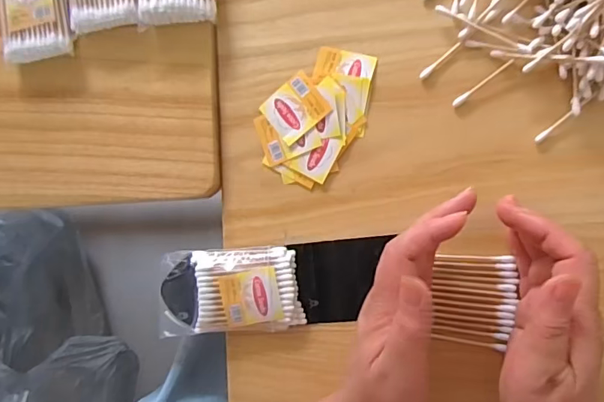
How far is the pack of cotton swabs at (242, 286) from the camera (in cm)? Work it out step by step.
Edges: (160, 294), (298, 286)
Actual size ≈ 10.4 cm
Size in pixels = √((298 − 160)² + (294 − 286)²) = 138 px
Focal length ≈ 480 px
Depth = focal length × actual size ÷ size in pixels = 480 × 10.4 ÷ 138 = 36.2 cm
